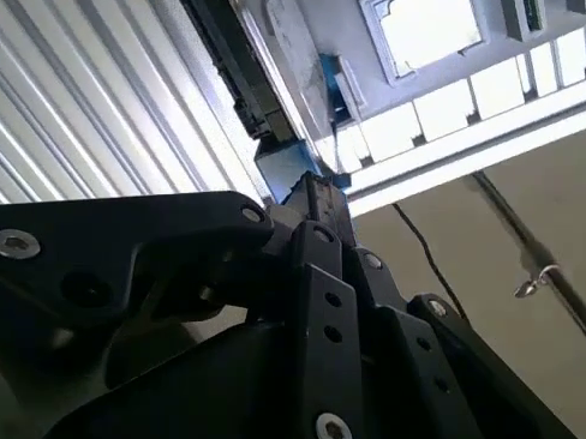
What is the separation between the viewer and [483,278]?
1390mm

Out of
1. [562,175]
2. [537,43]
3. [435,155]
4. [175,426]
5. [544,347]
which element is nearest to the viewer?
[175,426]

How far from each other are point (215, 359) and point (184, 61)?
0.269m

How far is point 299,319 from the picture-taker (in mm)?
84

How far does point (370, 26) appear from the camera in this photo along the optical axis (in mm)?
282

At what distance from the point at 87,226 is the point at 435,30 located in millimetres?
255

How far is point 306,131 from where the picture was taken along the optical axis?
0.174 m

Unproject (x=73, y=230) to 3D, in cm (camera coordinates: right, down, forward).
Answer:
(-3.7, 0.2, 8.1)

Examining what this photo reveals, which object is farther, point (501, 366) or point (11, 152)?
point (11, 152)

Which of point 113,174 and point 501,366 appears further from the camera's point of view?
point 113,174

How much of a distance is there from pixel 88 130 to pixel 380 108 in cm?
20.3

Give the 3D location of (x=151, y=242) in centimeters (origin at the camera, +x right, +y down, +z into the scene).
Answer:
(-2.6, 0.4, 8.9)

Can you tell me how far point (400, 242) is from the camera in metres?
1.352

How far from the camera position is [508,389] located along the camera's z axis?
9.4 centimetres

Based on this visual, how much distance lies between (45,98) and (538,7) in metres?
0.318

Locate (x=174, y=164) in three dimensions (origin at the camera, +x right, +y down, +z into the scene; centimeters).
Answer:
(-8.6, -4.0, 34.8)

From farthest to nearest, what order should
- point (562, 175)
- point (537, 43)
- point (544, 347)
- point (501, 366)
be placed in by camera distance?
point (544, 347) > point (562, 175) > point (537, 43) > point (501, 366)

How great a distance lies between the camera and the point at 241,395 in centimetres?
7.4

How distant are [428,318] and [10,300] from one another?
0.084 meters

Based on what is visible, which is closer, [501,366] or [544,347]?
[501,366]

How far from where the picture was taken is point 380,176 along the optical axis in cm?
34.8

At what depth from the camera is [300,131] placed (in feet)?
0.561
